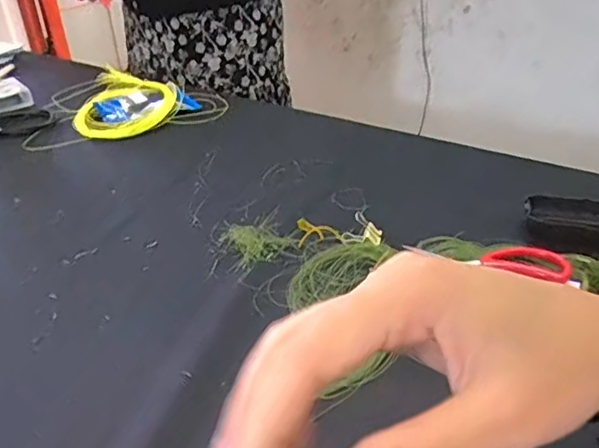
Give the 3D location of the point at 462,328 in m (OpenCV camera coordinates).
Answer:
(0.047, 0.030, 0.160)

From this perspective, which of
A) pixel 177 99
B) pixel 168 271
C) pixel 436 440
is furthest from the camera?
pixel 177 99

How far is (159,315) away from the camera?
45.3 cm

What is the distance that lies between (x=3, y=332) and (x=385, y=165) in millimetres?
469

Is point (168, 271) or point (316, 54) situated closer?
point (168, 271)

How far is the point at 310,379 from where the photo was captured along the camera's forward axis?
152 mm

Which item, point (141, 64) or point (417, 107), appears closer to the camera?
point (141, 64)

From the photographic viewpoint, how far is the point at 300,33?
4.800 feet

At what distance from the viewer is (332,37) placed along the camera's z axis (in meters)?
1.434

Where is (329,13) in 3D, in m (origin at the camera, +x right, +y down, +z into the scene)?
(0.076, -0.527, 1.398)

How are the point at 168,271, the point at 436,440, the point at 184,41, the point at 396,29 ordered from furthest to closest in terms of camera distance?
the point at 396,29, the point at 184,41, the point at 168,271, the point at 436,440

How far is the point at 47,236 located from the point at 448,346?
486mm

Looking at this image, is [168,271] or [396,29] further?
[396,29]

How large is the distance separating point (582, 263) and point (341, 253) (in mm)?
206

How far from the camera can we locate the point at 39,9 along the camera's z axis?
7.607 feet

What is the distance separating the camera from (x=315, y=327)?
0.155 metres

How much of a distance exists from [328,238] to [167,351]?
0.610 ft

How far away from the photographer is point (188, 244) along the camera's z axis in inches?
21.02

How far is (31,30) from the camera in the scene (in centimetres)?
233.8

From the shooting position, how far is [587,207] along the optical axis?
20.44 inches

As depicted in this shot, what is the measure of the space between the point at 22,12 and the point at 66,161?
197.2 cm

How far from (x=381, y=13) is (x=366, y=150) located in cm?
74.7

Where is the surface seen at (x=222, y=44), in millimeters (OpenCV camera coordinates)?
(-136, -317, 994)
